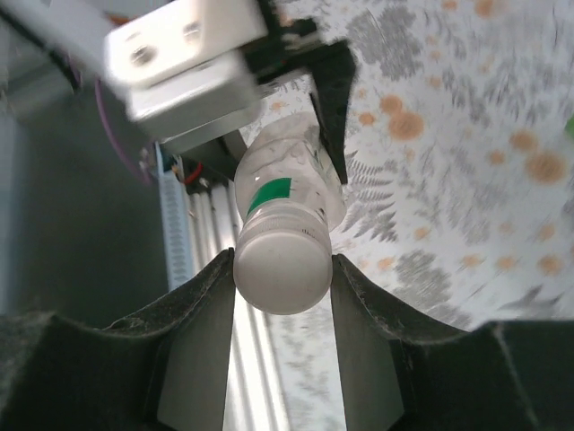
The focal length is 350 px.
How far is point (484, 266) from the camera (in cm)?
40.2
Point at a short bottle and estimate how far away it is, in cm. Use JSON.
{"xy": [288, 183], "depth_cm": 17.7}
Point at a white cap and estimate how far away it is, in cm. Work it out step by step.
Position in the image: (282, 262)
Edge pixels: (282, 201), (282, 314)
Apparent size = 314 - 201 = 113 px
Actual size ≈ 4.8 cm
Distance from the camera = focal length · actual size / apparent size = 350 · 4.8 / 113 = 14.9 cm
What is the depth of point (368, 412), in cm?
8.3
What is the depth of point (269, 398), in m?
0.42
